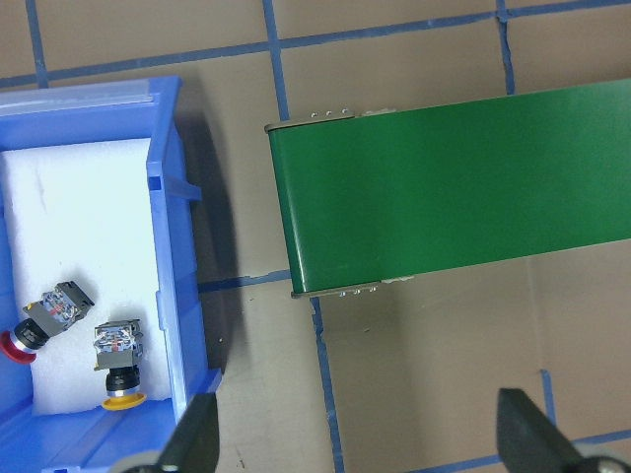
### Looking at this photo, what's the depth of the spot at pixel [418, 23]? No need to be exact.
~19 in

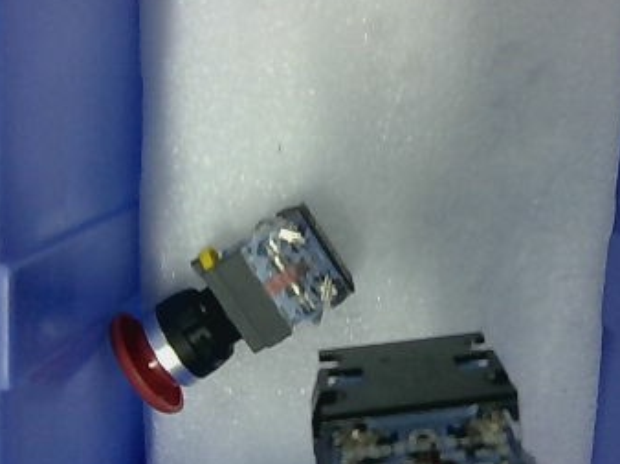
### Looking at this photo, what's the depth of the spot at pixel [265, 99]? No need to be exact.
~12 in

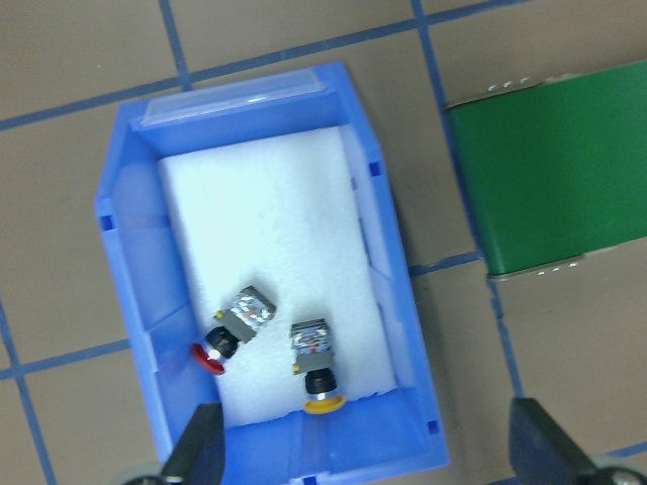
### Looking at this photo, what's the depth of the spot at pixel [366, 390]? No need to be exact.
~17 in

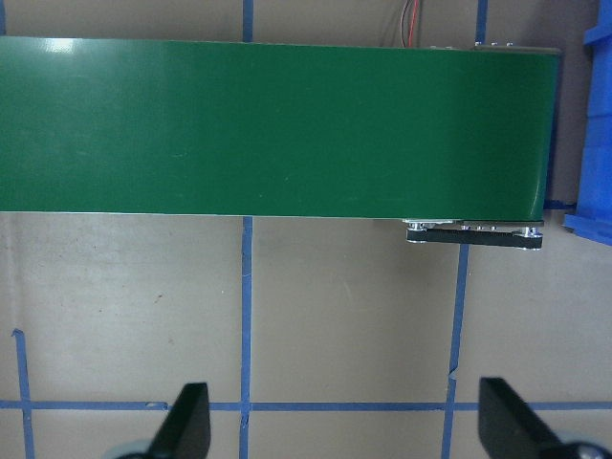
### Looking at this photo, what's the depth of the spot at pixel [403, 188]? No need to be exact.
~16 in

